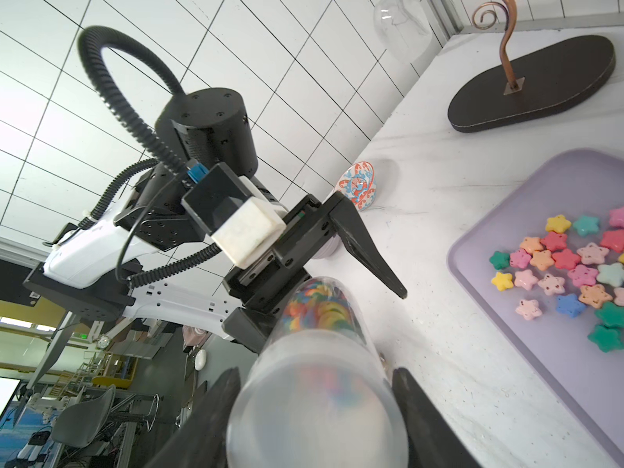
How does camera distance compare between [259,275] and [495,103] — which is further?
[495,103]

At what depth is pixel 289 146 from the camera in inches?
27.71

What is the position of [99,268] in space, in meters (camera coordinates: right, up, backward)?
(-0.267, -0.041, -0.333)

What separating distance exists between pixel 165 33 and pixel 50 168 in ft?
1.208

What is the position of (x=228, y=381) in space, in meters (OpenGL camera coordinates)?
(-0.026, -0.043, -0.083)

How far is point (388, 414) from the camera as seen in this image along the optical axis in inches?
2.82

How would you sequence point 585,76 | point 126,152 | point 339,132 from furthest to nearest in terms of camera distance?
point 339,132 > point 126,152 > point 585,76

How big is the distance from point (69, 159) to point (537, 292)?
0.867 metres

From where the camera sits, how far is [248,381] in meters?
0.076

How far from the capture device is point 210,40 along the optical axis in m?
0.547

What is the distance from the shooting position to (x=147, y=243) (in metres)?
0.283

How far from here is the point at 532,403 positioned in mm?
281

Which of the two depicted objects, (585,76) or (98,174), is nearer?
(585,76)

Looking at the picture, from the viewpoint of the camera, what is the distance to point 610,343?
24.8cm

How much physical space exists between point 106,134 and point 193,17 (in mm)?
292

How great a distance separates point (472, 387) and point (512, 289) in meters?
0.127

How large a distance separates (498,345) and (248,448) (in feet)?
1.200

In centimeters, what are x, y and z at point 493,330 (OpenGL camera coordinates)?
(23.3, -11.6, -33.3)

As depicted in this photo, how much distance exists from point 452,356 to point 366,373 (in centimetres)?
35.3

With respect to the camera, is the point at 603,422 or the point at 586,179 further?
the point at 586,179

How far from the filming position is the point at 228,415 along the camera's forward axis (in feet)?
0.240

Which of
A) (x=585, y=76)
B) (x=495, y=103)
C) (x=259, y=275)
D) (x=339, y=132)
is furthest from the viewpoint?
(x=339, y=132)

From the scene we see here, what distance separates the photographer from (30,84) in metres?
0.498
